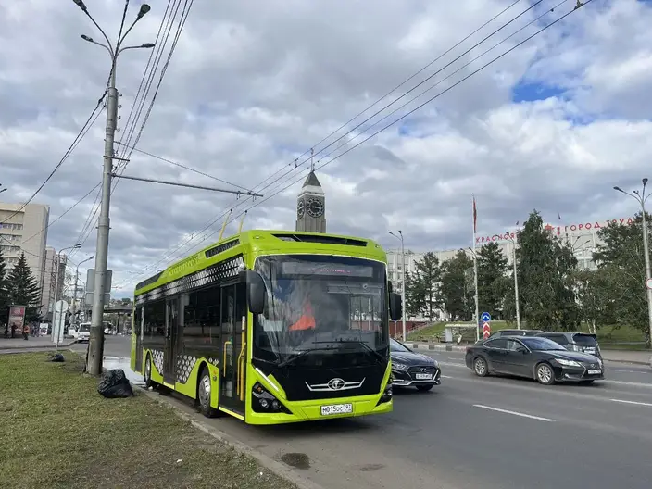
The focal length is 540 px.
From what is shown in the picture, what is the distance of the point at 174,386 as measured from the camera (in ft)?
39.0

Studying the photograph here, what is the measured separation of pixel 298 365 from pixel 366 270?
6.46ft

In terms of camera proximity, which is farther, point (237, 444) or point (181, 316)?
point (181, 316)

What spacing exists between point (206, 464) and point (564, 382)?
517 inches

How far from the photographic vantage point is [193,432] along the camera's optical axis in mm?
8133

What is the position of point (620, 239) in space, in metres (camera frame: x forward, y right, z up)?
(74.71, 40.82, 0.69)

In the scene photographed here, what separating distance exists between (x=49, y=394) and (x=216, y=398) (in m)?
5.31

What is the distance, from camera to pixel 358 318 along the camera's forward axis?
8431mm

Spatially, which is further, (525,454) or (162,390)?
(162,390)

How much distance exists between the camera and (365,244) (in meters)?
9.20

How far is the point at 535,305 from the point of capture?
51257mm

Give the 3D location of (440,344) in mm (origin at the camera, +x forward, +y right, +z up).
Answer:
(50692, 10786, -9402)

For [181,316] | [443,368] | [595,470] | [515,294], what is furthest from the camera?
[515,294]

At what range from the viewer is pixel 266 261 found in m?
8.05

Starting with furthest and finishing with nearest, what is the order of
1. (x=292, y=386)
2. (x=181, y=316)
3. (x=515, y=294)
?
(x=515, y=294) → (x=181, y=316) → (x=292, y=386)

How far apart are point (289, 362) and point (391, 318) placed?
208 cm

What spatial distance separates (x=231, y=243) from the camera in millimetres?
9205

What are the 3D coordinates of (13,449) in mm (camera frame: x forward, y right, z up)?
(6872, -4009, -2632)

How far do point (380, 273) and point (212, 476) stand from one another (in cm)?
433

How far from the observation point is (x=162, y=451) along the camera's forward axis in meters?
6.87

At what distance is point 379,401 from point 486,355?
10666 millimetres

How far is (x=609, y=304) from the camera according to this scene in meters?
42.9
